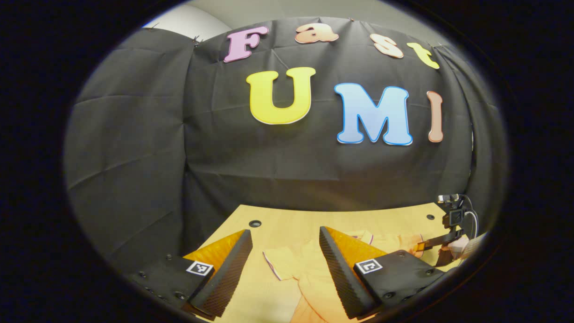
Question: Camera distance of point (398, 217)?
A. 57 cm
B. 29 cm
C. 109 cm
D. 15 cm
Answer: A. 57 cm

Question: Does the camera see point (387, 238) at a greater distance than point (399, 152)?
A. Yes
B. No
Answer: B. No

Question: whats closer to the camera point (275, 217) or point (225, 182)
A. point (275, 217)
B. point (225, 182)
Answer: A. point (275, 217)

